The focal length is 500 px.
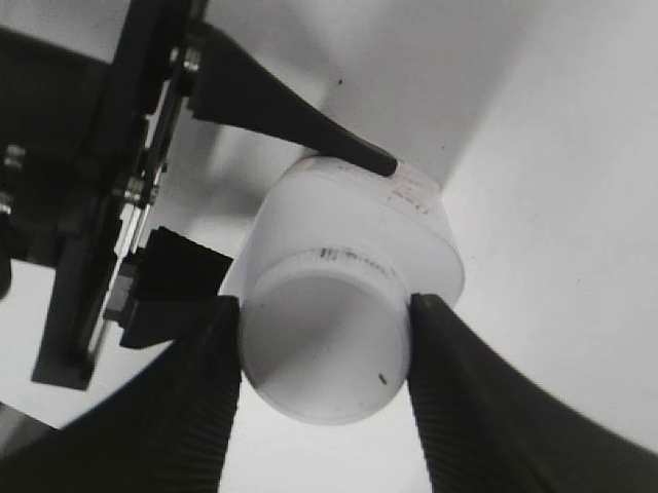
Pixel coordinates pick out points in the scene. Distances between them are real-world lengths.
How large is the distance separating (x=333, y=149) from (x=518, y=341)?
0.14 m

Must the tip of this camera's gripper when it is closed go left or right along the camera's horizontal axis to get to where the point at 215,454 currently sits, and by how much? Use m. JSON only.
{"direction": "left", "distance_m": 0.021}

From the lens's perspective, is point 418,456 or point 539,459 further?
point 418,456

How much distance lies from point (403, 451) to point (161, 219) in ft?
0.56

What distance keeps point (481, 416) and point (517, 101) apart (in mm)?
162

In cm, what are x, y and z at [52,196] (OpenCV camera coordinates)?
(-6.6, -0.7, 12.0)

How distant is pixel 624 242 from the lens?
0.22 metres

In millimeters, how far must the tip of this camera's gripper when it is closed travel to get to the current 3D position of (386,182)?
51

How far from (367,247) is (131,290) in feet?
0.29

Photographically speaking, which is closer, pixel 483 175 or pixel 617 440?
pixel 617 440

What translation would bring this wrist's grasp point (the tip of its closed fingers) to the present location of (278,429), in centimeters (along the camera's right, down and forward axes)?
(-2.7, 8.2, 14.7)

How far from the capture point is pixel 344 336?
0.341 feet

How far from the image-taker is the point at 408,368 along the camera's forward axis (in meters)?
0.11

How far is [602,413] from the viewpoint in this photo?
247 millimetres

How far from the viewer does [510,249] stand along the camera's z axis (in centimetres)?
22.4

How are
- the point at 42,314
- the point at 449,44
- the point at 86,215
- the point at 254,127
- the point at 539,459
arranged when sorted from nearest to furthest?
the point at 539,459 → the point at 86,215 → the point at 254,127 → the point at 449,44 → the point at 42,314

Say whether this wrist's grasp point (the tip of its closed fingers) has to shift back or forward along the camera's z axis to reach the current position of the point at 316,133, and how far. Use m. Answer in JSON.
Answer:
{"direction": "forward", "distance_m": 0.036}

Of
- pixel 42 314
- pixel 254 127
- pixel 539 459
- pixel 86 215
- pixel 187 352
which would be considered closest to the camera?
pixel 539 459

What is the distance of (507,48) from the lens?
198 mm

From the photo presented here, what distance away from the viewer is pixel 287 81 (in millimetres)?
210

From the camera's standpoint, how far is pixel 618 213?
0.704ft

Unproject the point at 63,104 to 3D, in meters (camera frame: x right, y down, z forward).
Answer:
(-0.065, -0.030, 0.123)

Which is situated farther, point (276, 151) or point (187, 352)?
point (276, 151)

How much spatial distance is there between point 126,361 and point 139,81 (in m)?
0.18

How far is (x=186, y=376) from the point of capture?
8.3cm

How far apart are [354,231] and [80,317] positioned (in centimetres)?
10.5

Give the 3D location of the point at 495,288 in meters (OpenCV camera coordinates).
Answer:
(0.074, 0.028, 0.231)
